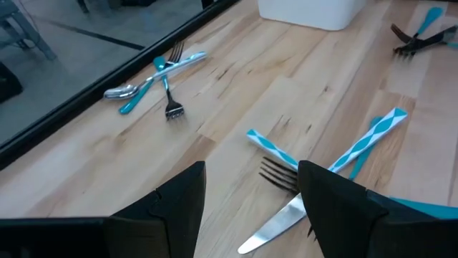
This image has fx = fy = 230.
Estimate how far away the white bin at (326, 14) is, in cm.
42.6
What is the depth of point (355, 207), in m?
0.065
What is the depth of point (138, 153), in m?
0.291
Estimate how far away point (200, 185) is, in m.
0.091
